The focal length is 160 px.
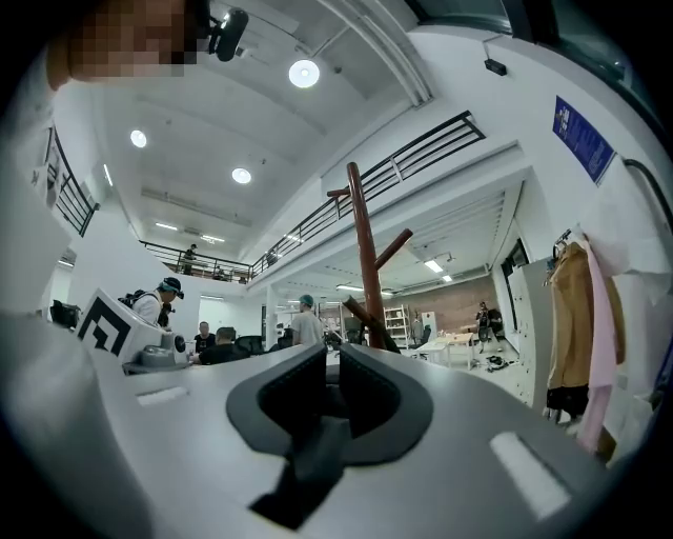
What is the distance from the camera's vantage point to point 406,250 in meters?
2.838

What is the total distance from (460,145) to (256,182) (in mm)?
5899

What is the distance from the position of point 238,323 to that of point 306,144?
7150mm

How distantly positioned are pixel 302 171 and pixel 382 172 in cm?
291.9

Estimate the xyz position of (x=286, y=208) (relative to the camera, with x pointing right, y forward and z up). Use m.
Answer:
(-1.611, 4.977, 1.910)

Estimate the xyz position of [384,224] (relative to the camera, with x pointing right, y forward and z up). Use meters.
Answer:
(0.640, 1.987, 0.546)

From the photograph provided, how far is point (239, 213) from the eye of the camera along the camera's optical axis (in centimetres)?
625.6

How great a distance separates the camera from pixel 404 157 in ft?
6.941

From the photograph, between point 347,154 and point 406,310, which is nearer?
point 347,154

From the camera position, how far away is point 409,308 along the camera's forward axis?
6.446m

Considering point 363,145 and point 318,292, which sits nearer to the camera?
point 363,145

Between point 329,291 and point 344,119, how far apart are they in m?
5.490

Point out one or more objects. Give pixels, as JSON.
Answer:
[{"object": "dark strap", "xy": [306, 463]}]

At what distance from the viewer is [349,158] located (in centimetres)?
325.4

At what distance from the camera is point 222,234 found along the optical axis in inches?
291.95

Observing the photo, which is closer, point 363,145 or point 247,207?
point 363,145

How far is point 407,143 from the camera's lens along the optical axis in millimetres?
2147

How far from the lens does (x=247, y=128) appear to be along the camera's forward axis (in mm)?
3274
